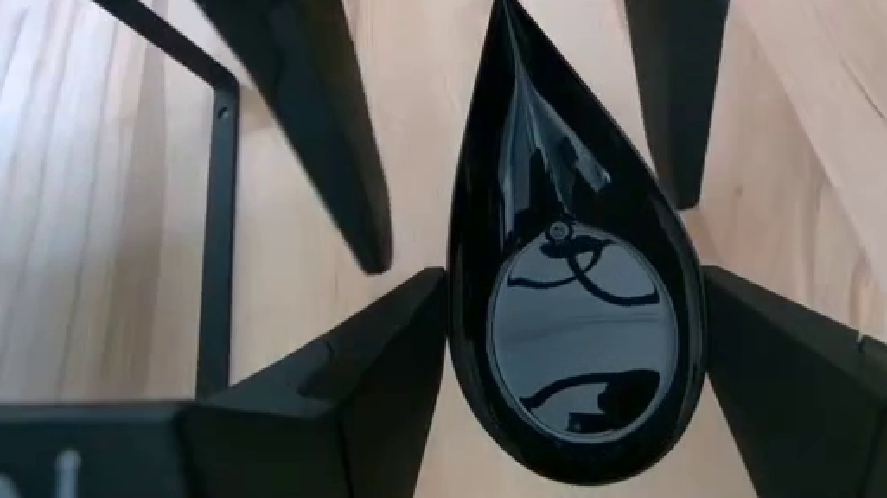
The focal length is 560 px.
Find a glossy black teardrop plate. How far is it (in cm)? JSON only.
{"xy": [576, 300], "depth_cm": 10.0}
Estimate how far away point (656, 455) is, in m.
0.100
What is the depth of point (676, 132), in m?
0.104
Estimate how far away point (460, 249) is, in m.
0.105
